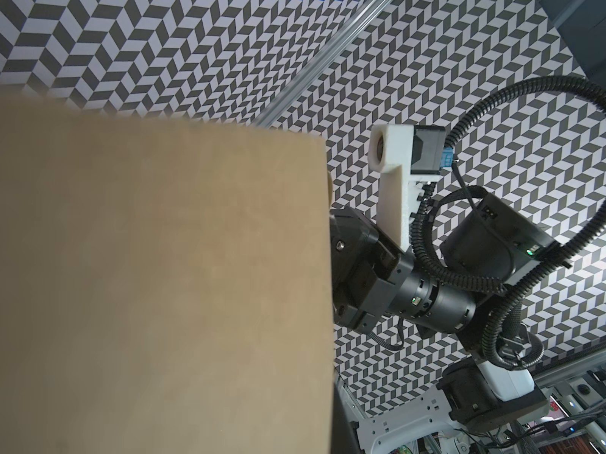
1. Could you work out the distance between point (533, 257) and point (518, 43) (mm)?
That's roughly 694 mm.
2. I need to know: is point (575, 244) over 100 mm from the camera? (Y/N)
Y
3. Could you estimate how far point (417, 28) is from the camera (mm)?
Point (417, 28) sits about 657 mm away.
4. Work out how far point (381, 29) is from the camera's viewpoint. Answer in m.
0.675 m or so.
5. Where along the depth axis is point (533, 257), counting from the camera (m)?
It's roughly 0.183 m from the lens.
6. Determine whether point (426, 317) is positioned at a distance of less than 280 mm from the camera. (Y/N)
Y
